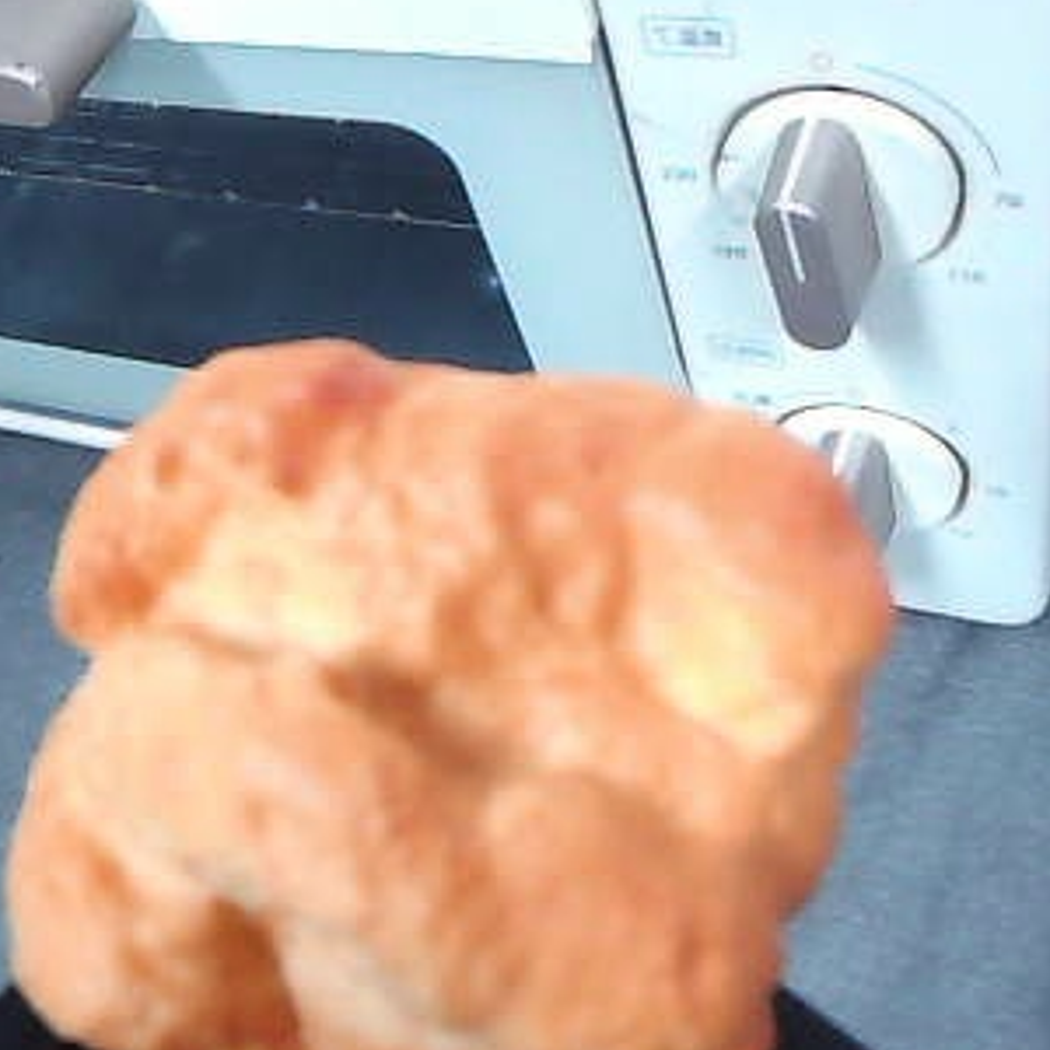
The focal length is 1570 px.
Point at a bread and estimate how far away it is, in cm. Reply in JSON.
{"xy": [428, 810], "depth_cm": 8.0}
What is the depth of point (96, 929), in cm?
8.6
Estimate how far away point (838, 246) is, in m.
0.224
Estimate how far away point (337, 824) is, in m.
0.079
